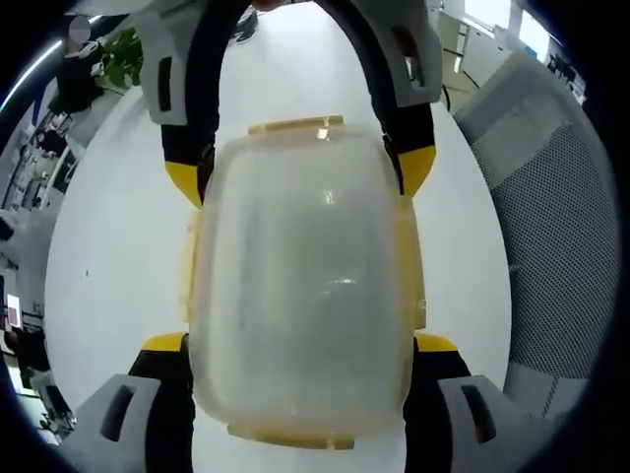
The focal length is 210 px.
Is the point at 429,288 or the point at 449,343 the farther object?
the point at 429,288

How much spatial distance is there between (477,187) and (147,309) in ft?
1.252

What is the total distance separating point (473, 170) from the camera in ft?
0.552

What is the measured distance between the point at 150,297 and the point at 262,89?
1.052 ft

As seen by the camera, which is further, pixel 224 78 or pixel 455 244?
pixel 224 78

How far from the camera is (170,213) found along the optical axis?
0.665 feet

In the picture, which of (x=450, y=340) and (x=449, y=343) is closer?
(x=449, y=343)

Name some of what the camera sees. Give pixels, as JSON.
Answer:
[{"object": "clear plastic food container", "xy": [305, 286]}, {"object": "grey mesh office chair", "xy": [561, 247]}, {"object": "green plant", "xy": [123, 54]}, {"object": "white table", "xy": [107, 247]}]

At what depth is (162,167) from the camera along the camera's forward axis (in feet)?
0.767

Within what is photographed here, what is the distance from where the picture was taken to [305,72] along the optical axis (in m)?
0.258

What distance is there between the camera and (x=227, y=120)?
239mm

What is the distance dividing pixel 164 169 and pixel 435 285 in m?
0.342

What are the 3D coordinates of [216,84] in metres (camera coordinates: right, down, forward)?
(-0.047, -0.078, 0.077)

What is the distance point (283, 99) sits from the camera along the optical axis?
23.7cm

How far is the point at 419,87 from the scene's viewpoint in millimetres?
61

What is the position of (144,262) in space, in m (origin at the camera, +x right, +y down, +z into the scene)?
(-0.192, 0.028, 0.189)

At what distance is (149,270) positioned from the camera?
0.605ft

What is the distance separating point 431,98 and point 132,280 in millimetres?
317
